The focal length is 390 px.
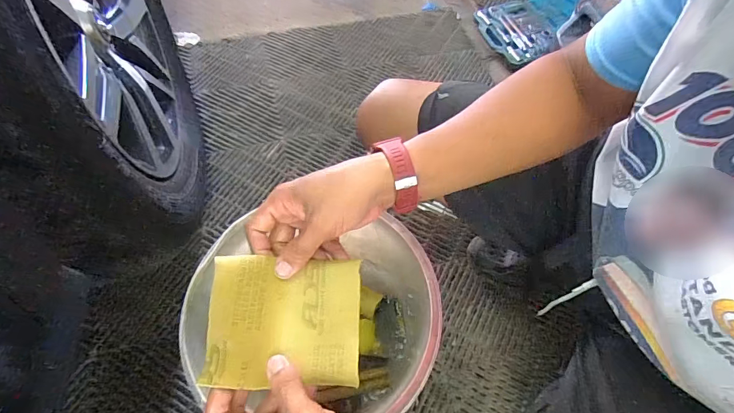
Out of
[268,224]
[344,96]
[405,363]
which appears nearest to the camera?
[268,224]

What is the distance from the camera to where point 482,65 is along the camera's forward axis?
108.7 cm

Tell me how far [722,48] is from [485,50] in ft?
3.218

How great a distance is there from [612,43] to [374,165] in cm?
21.6

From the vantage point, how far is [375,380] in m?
0.568

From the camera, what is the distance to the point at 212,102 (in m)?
0.986

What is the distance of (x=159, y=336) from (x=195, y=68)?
0.695m

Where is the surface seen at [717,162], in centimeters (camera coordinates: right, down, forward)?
(22.8, -2.9, 24.3)

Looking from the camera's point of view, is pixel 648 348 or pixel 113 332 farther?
pixel 113 332

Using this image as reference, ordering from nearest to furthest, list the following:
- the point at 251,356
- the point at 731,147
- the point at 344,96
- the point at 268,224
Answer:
the point at 731,147, the point at 251,356, the point at 268,224, the point at 344,96

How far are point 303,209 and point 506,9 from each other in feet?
3.620

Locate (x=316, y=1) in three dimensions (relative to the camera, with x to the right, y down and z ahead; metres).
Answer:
(-0.161, -0.662, 1.232)

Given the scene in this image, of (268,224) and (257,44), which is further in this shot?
(257,44)

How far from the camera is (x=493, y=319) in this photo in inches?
29.42

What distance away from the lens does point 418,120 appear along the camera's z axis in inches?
20.35

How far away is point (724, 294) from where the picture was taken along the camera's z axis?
23.4cm

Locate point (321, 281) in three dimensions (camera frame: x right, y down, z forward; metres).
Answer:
(-0.043, 0.071, 0.369)

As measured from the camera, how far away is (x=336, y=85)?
1.030 meters

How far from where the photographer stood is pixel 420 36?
113.1cm

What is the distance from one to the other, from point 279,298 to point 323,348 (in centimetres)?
6.1

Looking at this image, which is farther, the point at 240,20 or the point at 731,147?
the point at 240,20

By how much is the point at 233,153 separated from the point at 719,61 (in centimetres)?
87.6

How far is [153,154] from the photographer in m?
0.641
